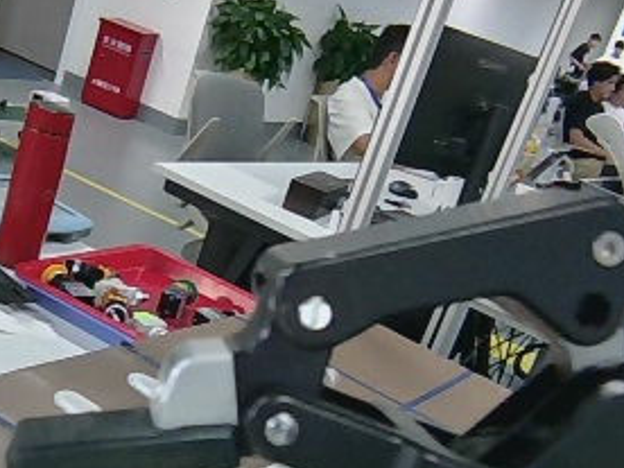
The surface at <602, 286> and the surface at <150, 283>: distance? [millimetres]
=> 1289
distance from camera to the surface at <276, 358>? [millimetres]
=> 167
Give the depth of the surface at <602, 286> relative to the camera. [millimetres]
=> 177
Depth of the surface at <213, 455> from the viewer? [millimetres]
=> 168
Who's closer to the camera, the surface at <489, 295> or the surface at <150, 283>?
=> surface at <489, 295>
For the surface at <564, 191> and the surface at <59, 378>, whose distance to the camera is larger?
=> surface at <59, 378>
